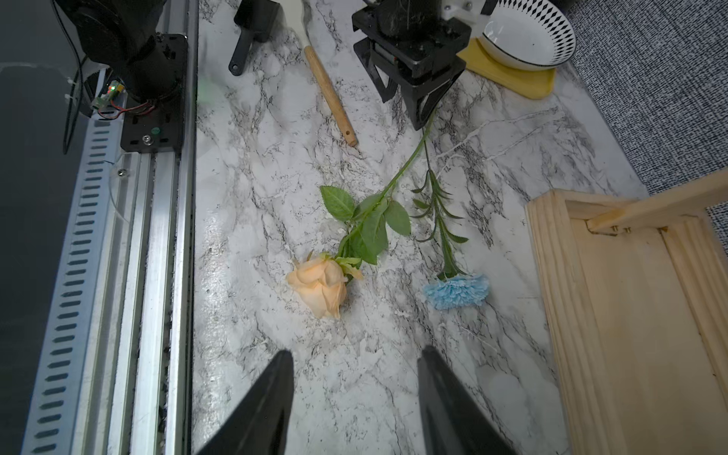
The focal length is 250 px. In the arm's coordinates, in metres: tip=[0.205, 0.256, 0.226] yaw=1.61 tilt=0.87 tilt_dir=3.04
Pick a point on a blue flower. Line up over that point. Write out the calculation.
Blue flower: at (457, 291)
Spot straight below the gripper: (327, 346)
Error right in the image: about 0.138 m
Error up in the image: about 0.053 m
Image right, in the arm's axes = (cos(yaw), sin(yaw)) = (cos(1.61), sin(1.61)) = (-0.039, 0.999)
Image up, in the arm's axes = (-sin(yaw), cos(yaw)) = (-0.999, -0.039)
Move = error right * image right + error up * image up = 0.138 * (-0.039, 0.999) + 0.053 * (-0.999, -0.039) = (-0.058, 0.136) m
Goal = tip + move = (0.205, 0.256) + (-0.058, 0.136) = (0.147, 0.392) m
Length of the move = sqrt((-0.058)^2 + 0.136^2) = 0.148 m
Lined up before moving (within 0.02 m)? 0.148 >= 0.02, so no
